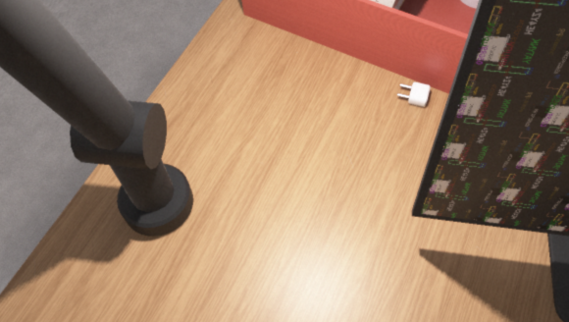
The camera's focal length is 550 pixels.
How far do you reckon the plug @ (417, 93) is from the point at (554, 226)? Answer: That's roughly 11.1 inches.
quick q: the plug @ (417, 93) under 20 inches from the cam? Answer: No
Depth estimate for the point at (81, 302), please. Answer: It's roughly 27.3 inches from the lens.
In this picture, how far from the camera is the point at (519, 270)? Answer: Roughly 26.9 inches.
Nearer to camera: the point at (455, 91), or the point at (254, 0)? Answer: Should be the point at (455, 91).
How far is the point at (66, 187) from where the picture was taken? Answer: Roughly 60.0 inches.
